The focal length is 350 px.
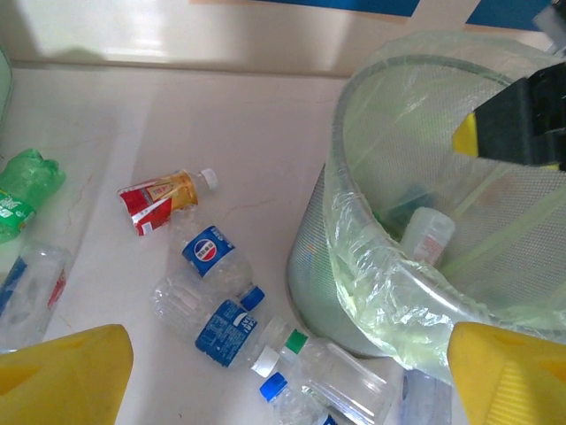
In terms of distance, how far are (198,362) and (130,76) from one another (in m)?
0.499

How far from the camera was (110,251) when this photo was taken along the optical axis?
0.459 meters

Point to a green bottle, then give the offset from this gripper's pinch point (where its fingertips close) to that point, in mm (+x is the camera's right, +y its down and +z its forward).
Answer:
(26, 186), offset (-323, -67, 338)

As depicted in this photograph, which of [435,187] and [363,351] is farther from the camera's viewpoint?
[435,187]

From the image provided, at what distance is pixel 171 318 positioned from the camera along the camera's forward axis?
1.293ft

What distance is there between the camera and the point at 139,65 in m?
0.646

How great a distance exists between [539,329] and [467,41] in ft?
0.863

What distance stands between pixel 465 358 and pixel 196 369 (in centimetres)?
38.8

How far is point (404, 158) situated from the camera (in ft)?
1.440

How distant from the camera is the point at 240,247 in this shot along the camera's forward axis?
499mm

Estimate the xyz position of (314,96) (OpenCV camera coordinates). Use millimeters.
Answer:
(61, -230, 690)

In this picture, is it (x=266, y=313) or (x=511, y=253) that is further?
(x=266, y=313)

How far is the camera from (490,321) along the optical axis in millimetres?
197

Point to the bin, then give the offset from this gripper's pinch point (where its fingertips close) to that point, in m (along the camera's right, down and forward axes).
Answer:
(371, 257), offset (0.053, -0.007, 0.123)

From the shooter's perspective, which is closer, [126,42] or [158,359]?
[158,359]

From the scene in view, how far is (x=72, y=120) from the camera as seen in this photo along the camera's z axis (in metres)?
0.546

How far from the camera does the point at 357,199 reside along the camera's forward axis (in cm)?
22.7

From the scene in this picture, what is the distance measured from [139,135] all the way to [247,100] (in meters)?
0.205

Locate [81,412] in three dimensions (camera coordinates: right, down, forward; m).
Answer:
(-0.043, 0.043, 0.074)
